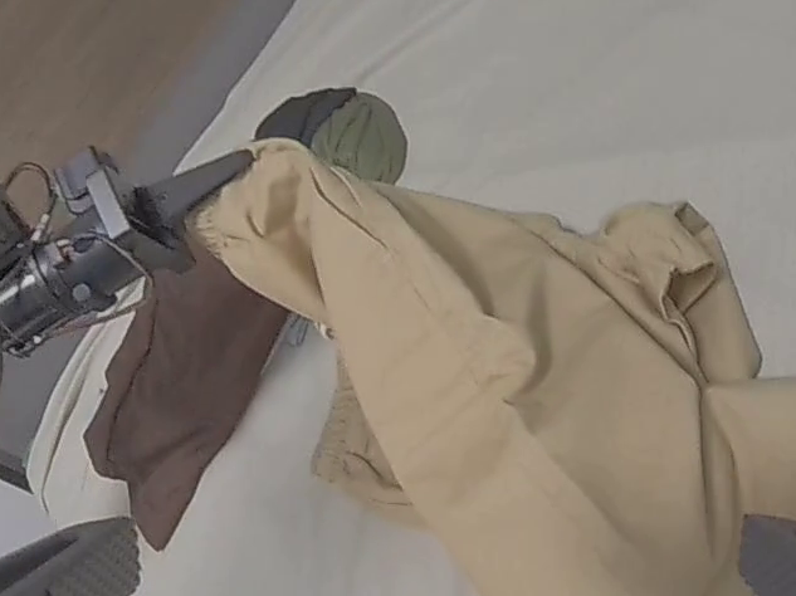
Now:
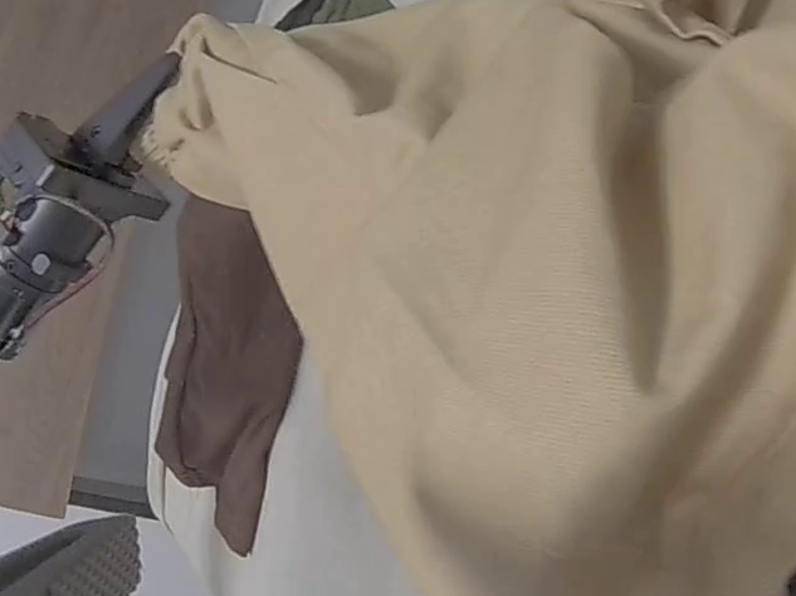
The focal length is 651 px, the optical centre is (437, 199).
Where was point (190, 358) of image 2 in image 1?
[139, 368]
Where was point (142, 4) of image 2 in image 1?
[148, 16]
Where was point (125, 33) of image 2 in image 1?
[124, 37]
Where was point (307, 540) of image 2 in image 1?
[242, 552]
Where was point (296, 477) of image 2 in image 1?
[232, 497]
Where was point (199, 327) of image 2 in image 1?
[156, 344]
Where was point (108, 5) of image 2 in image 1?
[120, 2]
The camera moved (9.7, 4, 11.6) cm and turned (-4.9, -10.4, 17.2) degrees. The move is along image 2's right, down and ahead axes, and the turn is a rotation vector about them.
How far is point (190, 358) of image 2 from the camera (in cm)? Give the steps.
In image 1: (139, 368)
Lens distortion: too large to triangulate
Depth: about 58.1 cm
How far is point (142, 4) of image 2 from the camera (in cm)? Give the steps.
In image 1: (148, 16)
Lens distortion: too large to triangulate
Depth: about 101.4 cm
